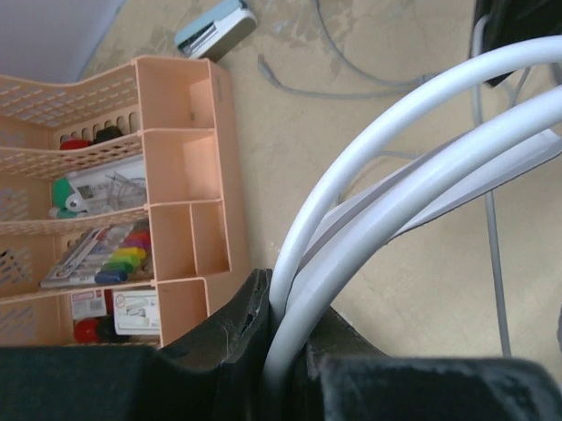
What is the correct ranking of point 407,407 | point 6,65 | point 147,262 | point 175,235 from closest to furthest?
1. point 407,407
2. point 175,235
3. point 147,262
4. point 6,65

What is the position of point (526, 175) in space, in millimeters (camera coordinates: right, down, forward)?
(224, -32, 340)

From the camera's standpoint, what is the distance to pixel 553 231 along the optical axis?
12.97 inches

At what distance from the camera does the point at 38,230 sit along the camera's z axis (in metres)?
0.53

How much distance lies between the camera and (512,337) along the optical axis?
34.2 centimetres

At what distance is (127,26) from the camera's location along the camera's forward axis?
0.57 m

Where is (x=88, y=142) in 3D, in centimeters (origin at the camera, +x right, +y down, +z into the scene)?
(-25.5, -9.0, 53.2)

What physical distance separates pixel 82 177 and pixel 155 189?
168mm

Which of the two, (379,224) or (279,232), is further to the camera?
(279,232)

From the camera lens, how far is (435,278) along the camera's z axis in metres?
0.37

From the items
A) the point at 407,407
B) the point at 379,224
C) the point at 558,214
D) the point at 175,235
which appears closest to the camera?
the point at 407,407

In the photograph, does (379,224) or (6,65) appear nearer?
(379,224)

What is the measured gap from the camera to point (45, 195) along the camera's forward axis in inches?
23.14

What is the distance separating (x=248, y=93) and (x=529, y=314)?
1.242ft

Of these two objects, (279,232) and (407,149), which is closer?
(407,149)

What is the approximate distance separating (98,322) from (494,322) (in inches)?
18.63

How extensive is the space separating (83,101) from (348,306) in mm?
420

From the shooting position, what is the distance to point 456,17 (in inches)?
14.58

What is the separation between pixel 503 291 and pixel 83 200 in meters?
0.53

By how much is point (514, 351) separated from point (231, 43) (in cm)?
44.9

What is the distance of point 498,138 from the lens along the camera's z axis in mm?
69

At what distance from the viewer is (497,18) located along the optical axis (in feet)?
0.59

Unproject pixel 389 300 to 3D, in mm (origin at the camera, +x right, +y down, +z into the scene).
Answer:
(112, 92, 392)
